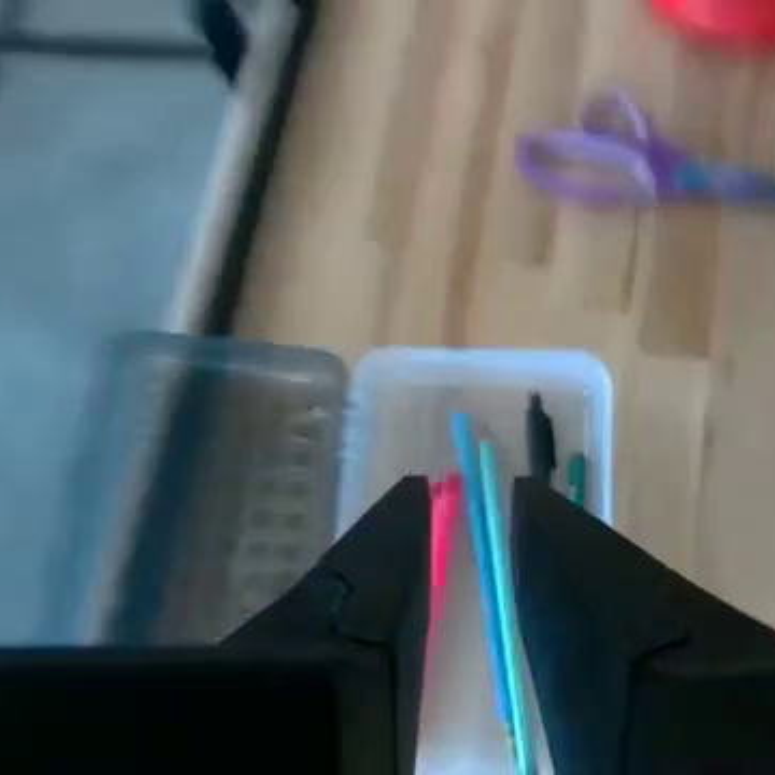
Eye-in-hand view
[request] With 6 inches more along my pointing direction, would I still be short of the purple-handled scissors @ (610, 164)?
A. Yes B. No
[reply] A.
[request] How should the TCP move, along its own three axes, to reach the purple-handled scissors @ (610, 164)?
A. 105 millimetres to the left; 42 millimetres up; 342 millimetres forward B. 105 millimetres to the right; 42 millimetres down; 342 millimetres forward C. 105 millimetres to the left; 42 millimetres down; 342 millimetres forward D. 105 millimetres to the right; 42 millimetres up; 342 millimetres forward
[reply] D.
